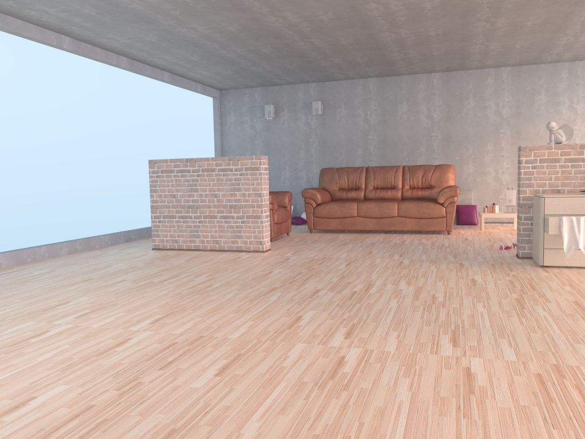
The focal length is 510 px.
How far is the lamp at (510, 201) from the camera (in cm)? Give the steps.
Opposite edges: (510, 188), (510, 212)
Actual size ≈ 34.1 cm
Size in the image = 212 − 188 = 24 px
Depth = focal length × actual size / size in the image = 510 × 34.1 / 24 = 724.6 cm
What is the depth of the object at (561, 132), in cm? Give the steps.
Opposite edges: (547, 129), (573, 129)
Actual size ≈ 24.3 cm
Size in the image = 573 − 547 = 26 px
Depth = focal length × actual size / size in the image = 510 × 24.3 / 26 = 476.7 cm
